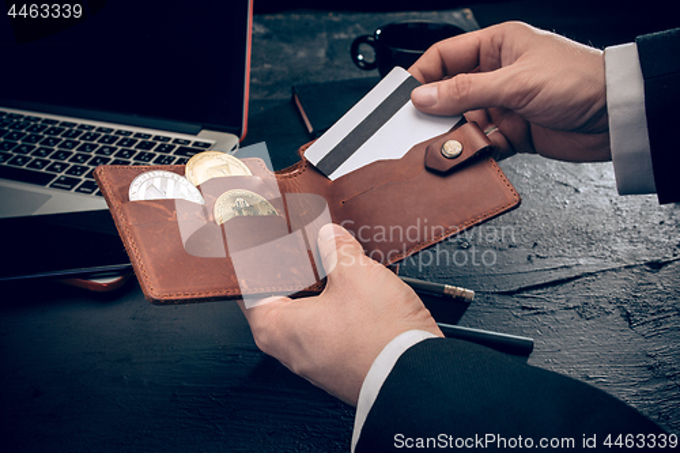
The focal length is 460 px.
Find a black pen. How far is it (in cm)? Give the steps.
Pixel: (490, 339)
Endpoints: (437, 324), (532, 348)
Span in pixels = sqrt((532 - 437)^2 + (348 - 324)^2) = 98 px
True span: about 5.0 cm
Distance from the camera = focal length * true span / span in pixels = 460 * 5.0 / 98 = 23.5 cm
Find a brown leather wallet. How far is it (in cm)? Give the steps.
Pixel: (303, 207)
Endpoints: (128, 252), (507, 182)
Span in pixels = sqrt((507 - 128)^2 + (252 - 182)^2) = 385 px
True span: about 20.0 cm
Distance from the camera = focal length * true span / span in pixels = 460 * 20.0 / 385 = 23.9 cm
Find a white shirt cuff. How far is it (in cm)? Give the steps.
Pixel: (627, 120)
Endpoints: (620, 45), (635, 192)
Span in pixels = sqrt((635 - 620)^2 + (192 - 45)^2) = 148 px
True span: about 8.5 cm
Distance from the camera = focal length * true span / span in pixels = 460 * 8.5 / 148 = 26.4 cm
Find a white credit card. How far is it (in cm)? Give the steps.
Pixel: (377, 128)
Endpoints: (313, 163), (460, 116)
Span in pixels = sqrt((460 - 313)^2 + (163 - 116)^2) = 154 px
True span: about 9.0 cm
Distance from the camera = focal length * true span / span in pixels = 460 * 9.0 / 154 = 26.9 cm
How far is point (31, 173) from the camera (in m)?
0.291
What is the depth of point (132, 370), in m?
0.230
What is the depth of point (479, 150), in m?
0.241
